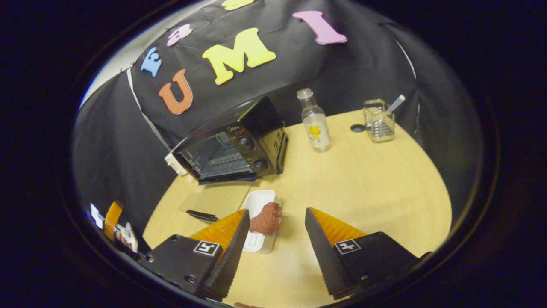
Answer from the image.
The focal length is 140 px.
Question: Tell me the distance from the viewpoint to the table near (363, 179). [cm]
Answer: Looks like 25.8 centimeters.

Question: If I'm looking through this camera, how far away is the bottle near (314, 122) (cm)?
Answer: Close to 33.5 centimeters.

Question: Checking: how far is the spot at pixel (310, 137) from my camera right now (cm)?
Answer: Looks like 38.1 centimeters.

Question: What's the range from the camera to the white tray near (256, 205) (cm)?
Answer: The white tray near (256, 205) sits about 30.3 centimeters away.

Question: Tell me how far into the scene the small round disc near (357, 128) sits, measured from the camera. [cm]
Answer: Looks like 41.3 centimeters.

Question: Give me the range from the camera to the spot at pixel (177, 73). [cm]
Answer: About 51.9 centimeters.

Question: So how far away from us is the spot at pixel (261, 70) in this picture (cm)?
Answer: Looks like 51.4 centimeters.

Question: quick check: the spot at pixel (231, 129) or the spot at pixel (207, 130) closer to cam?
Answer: The spot at pixel (231, 129), I think.

